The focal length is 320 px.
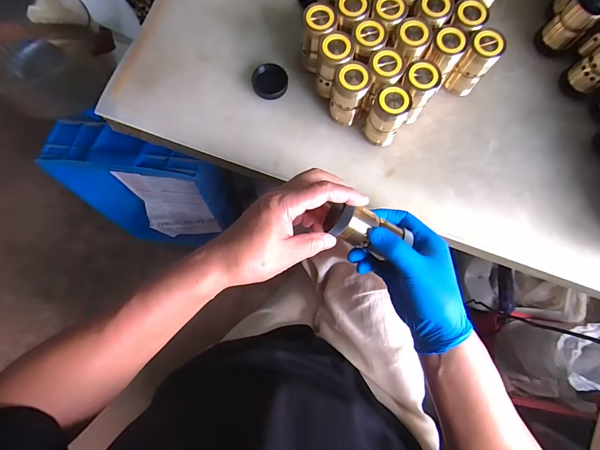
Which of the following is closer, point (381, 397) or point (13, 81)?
point (381, 397)

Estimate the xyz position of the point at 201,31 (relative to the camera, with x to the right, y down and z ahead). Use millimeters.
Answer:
(-133, -260, 438)

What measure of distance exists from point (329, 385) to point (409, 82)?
0.354 m

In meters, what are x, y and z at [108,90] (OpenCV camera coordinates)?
(-0.250, -0.174, 0.422)

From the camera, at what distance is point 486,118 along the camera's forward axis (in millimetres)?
417

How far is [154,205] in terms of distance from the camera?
1.100 metres

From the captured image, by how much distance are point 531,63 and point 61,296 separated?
4.714 ft

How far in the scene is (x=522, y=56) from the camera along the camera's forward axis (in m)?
0.424

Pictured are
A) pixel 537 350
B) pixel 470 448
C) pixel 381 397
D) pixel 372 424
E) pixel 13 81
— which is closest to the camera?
pixel 470 448

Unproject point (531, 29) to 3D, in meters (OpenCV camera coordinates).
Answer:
(0.314, -0.265, 0.439)

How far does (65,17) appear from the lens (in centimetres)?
61.0

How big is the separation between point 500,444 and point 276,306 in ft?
1.067

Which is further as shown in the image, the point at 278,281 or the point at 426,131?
the point at 278,281

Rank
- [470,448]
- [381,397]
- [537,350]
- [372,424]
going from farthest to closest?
[537,350], [381,397], [372,424], [470,448]

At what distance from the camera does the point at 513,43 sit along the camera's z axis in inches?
16.82

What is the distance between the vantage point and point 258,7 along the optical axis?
0.446m

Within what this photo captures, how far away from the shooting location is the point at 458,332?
1.006 ft

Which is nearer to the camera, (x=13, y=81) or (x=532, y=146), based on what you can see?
(x=532, y=146)

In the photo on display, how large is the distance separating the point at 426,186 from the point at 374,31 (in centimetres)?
18.7

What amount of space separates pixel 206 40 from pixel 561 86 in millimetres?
476

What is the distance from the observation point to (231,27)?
0.440m

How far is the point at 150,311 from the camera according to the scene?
0.907ft

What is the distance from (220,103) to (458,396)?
0.428 meters
